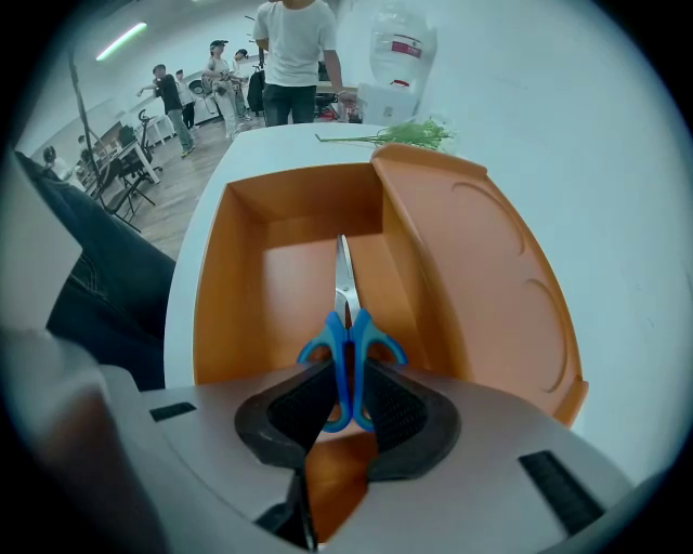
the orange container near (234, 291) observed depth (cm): 11.7
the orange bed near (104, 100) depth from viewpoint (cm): orange bed not visible
